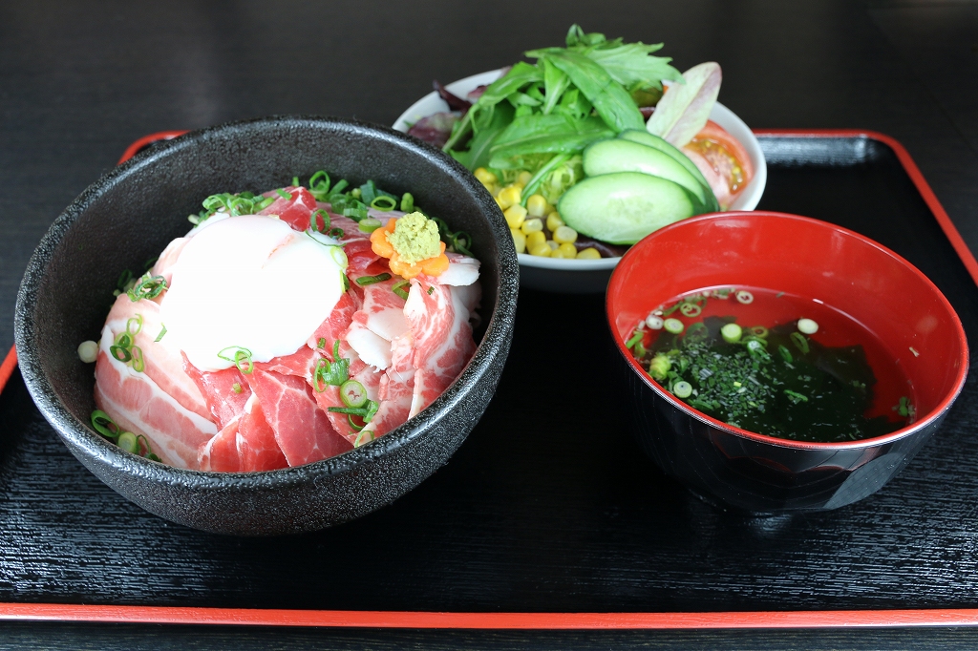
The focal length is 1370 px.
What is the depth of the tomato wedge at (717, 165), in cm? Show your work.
Endpoints: (708, 120), (730, 209)
True span ≈ 4.2 cm
Span in pixels = √((730 − 708)² + (209 − 120)²) = 92 px
Distance = focal length × true span ÷ span in pixels = 1370 × 4.2 ÷ 92 = 62.5 cm
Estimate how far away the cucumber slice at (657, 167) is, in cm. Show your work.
Endpoints: (584, 151), (707, 192)
True span ≈ 5.6 cm
Span in pixels = √((707 − 584)² + (192 − 151)²) = 130 px
Distance = focal length × true span ÷ span in pixels = 1370 × 5.6 ÷ 130 = 59.0 cm
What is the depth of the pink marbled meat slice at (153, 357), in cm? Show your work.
Endpoints: (100, 341), (212, 417)
True span ≈ 4.9 cm
Span in pixels = √((212 − 100)² + (417 − 341)²) = 135 px
Distance = focal length × true span ÷ span in pixels = 1370 × 4.9 ÷ 135 = 49.7 cm
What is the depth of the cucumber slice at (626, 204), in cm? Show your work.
Endpoints: (558, 207), (694, 207)
True span ≈ 5.7 cm
Span in pixels = 694 − 558 = 136 px
Distance = focal length × true span ÷ span in pixels = 1370 × 5.7 ÷ 136 = 57.4 cm
